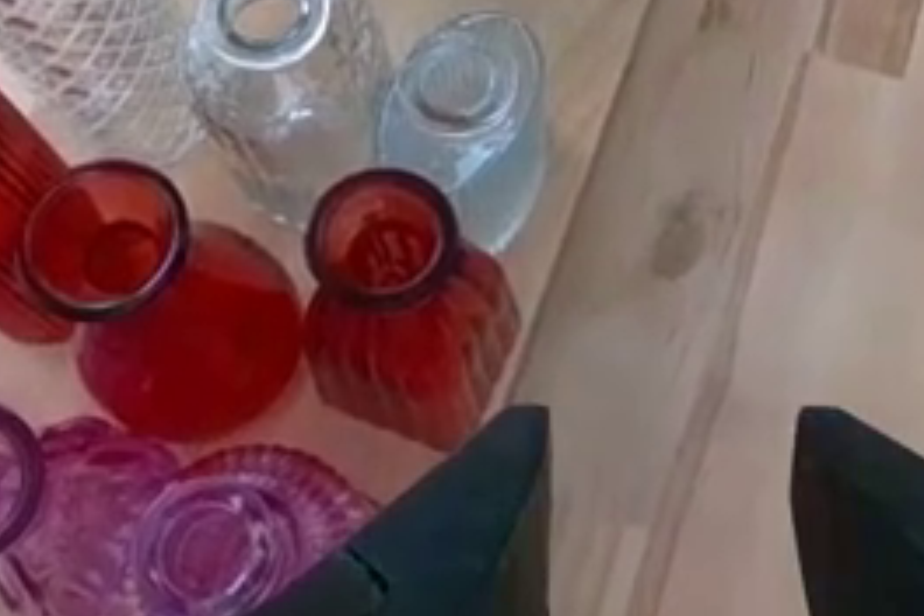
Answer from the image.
[INFO] the small red vase located at [176, 292] - width: 2.3 inches.
[INFO] shallower of the smaller pink vase located at [264, 512] and the small red vase located at [176, 292]: The smaller pink vase.
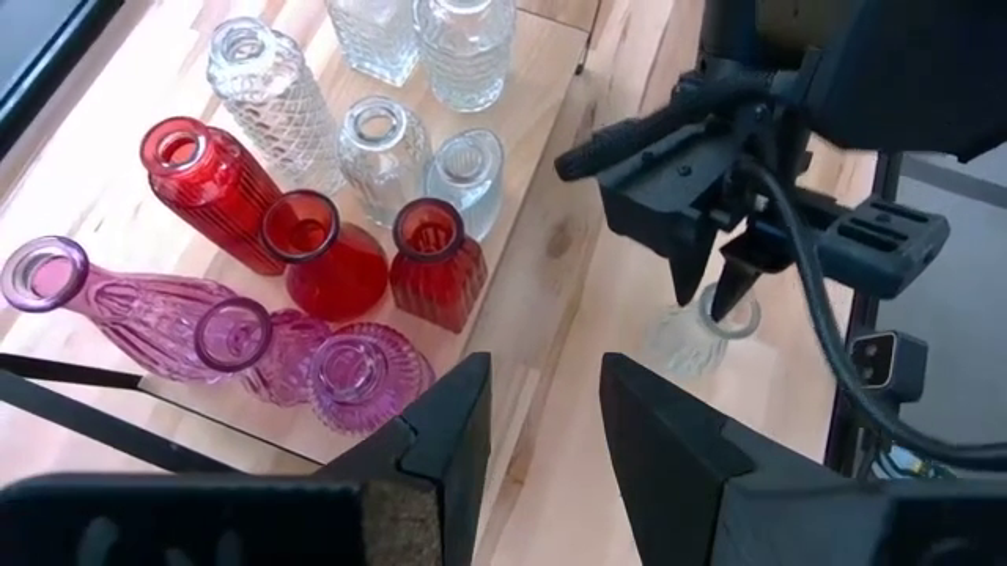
[INFO] shallower of the ribbed pink vase located at [368, 374] and the small red vase located at [334, 253]: The ribbed pink vase.
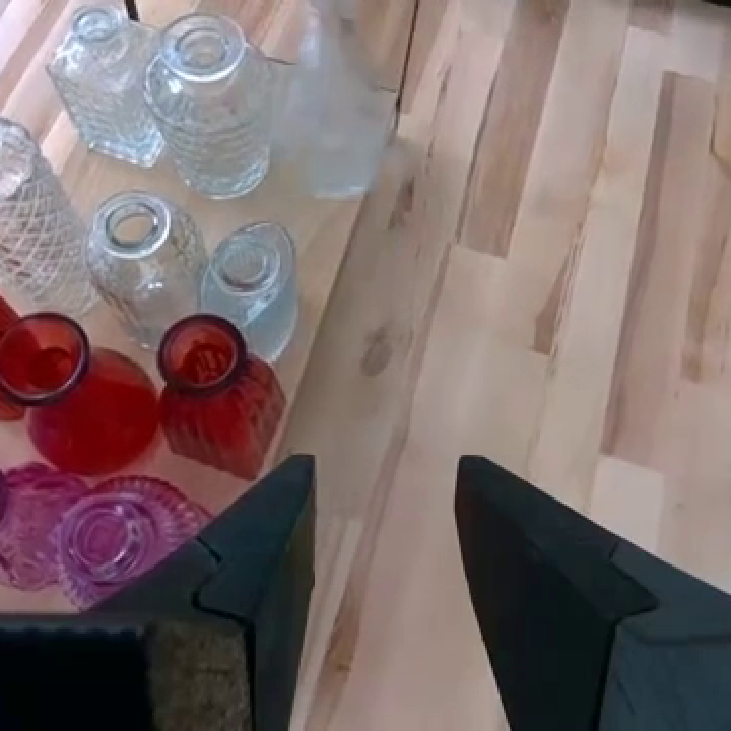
[INFO] shallower of the smaller pink vase located at [130, 524] and the small red vase located at [84, 388]: The smaller pink vase.
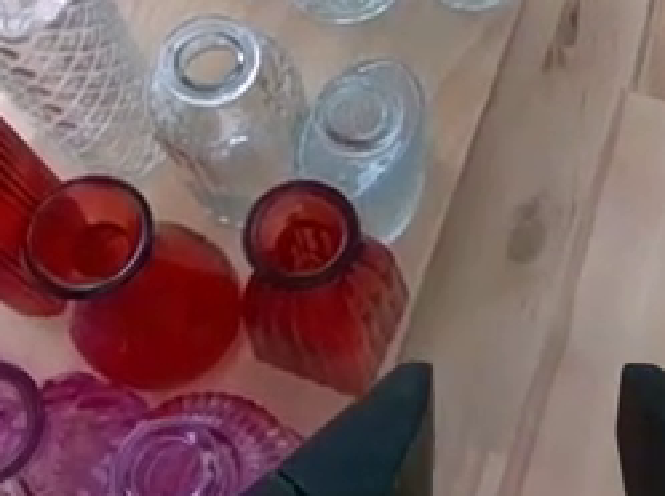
[INFO] shallower of the small red vase located at [142, 273] and the smaller pink vase located at [214, 444]: The smaller pink vase.
